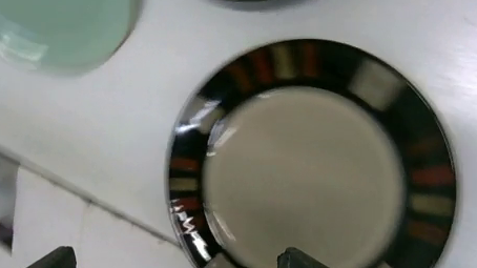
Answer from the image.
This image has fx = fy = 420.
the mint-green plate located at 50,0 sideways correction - left 5.4 in
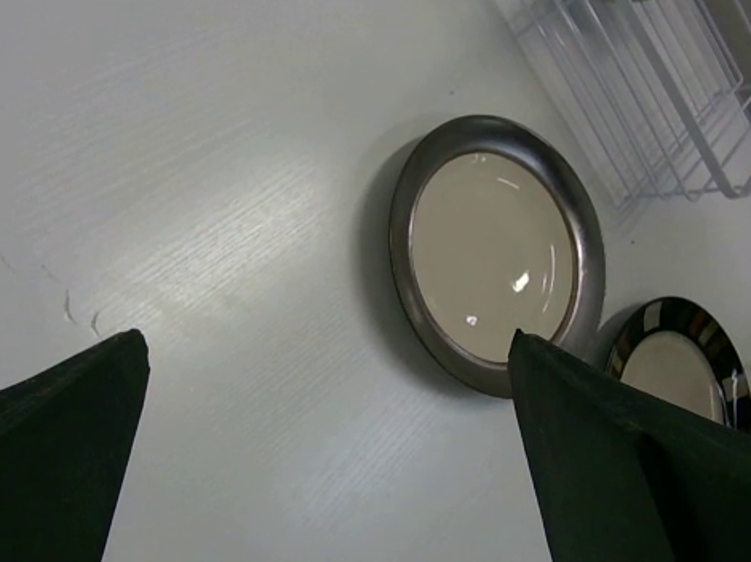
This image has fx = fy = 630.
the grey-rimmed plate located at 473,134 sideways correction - right 4.0 in
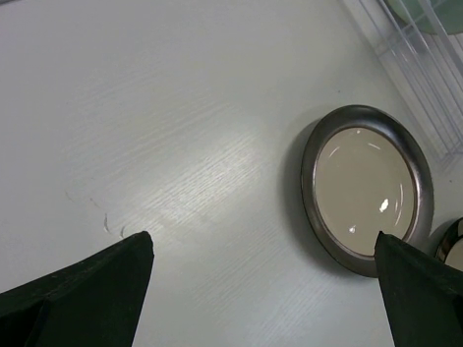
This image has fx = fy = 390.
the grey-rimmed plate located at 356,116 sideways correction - right 4.2 in
